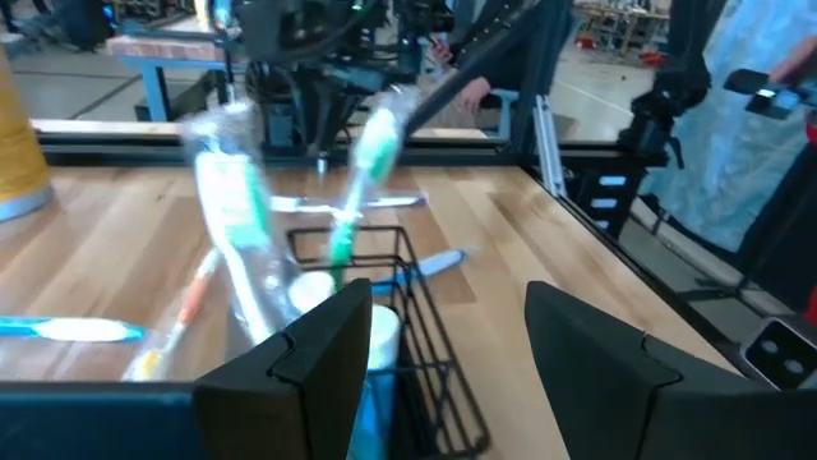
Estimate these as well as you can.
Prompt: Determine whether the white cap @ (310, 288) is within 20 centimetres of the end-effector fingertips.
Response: yes

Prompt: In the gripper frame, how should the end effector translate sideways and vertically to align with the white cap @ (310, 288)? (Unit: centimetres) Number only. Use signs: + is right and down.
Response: -6.1, 4.1

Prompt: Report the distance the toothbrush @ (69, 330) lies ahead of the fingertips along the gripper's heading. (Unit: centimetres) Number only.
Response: 15.0

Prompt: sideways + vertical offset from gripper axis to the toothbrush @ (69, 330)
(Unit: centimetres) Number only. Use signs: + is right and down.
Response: -25.2, 10.7

